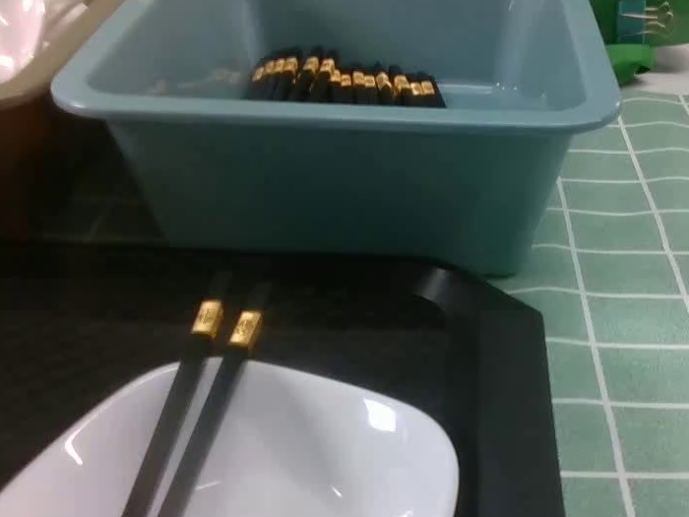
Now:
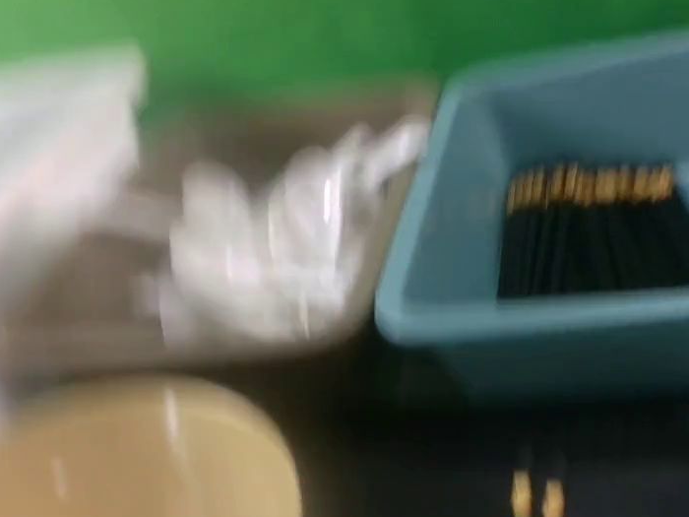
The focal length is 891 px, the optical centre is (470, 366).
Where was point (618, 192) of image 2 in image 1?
[374, 85]
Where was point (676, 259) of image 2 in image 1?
hidden
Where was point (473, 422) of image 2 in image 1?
[169, 266]
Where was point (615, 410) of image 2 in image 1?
[340, 270]
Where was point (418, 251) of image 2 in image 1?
[120, 45]
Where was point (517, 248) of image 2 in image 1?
hidden
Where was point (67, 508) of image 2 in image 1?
out of view
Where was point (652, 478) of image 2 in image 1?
[371, 333]
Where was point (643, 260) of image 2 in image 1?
hidden
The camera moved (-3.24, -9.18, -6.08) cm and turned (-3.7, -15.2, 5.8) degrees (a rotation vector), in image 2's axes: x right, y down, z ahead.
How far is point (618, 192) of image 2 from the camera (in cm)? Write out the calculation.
In image 1: (374, 85)
Lens distortion: small
With the camera's turn undone = (374, 85) rotated by (3.7, 15.2, -5.8) degrees = (580, 19)
Disparity in y = 19 - 192 = -173 px
Pixels from centre = 19 - 366 = -347 px
Depth = (focal length × move down - pixels from centre × move ahead) / disparity = (891 × (-9.18) - (-347) × (-6.08)) / (-173) = (-8179.38 - 2109.76) / (-173) = -10289.14 / (-173) = 59.5 cm
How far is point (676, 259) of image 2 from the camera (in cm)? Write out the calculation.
In image 1: hidden, so can't triangulate
Depth ≈ 53.2 cm
